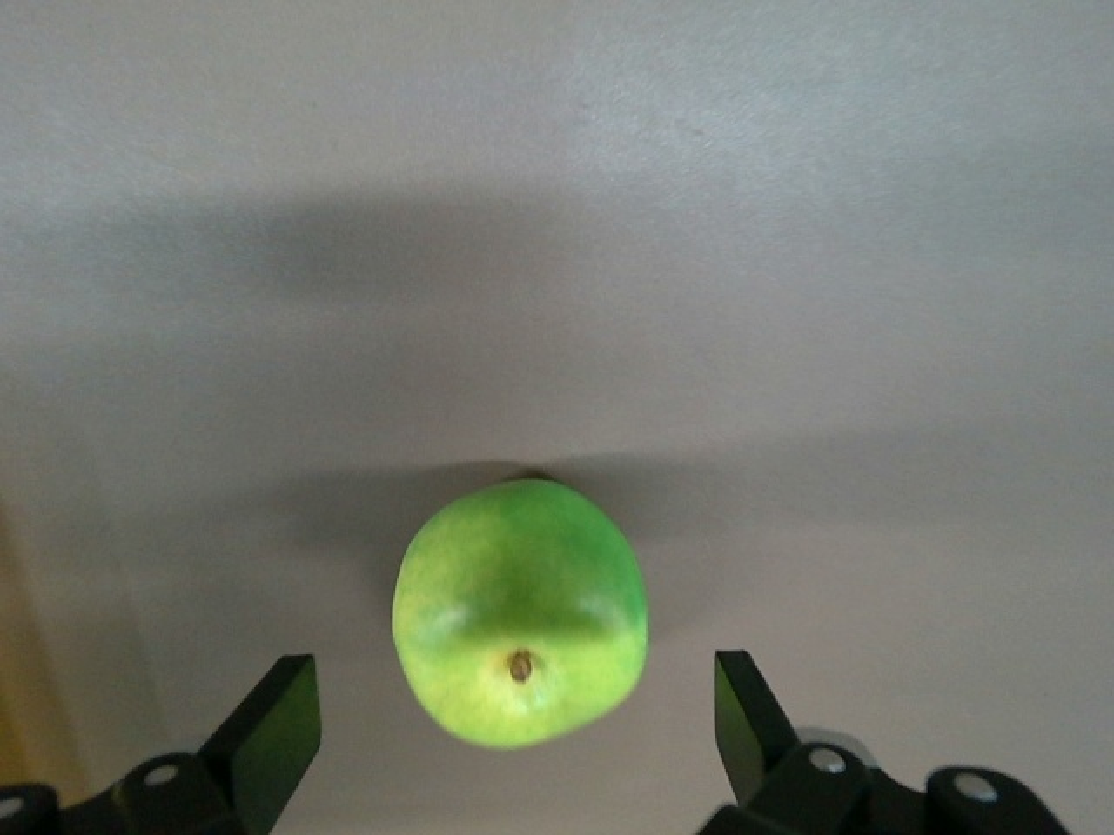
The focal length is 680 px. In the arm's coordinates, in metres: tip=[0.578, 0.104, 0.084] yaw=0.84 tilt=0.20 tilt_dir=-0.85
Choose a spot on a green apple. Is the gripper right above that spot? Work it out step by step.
Green apple: at (519, 592)
Spot straight below the gripper: (522, 612)
Gap right in the image ≈ -0.002 m
Gap up in the image ≈ 0.005 m
Image right, in the arm's axes = (cos(yaw), sin(yaw)) = (cos(0.84), sin(0.84)) = (0.667, 0.745)
Image up, in the arm's axes = (-sin(yaw), cos(yaw)) = (-0.745, 0.667)
Move = gap right * image right + gap up * image up = -0.002 * (0.667, 0.745) + 0.005 * (-0.745, 0.667) = (-0.005, 0.002) m
Target = tip + move = (0.578, 0.104) + (-0.005, 0.002) = (0.573, 0.106) m
Distance to move = sqrt((-0.005)^2 + 0.002^2) = 0.005 m
Lined up (within 0.02 m)? 0.005 < 0.02, so yes
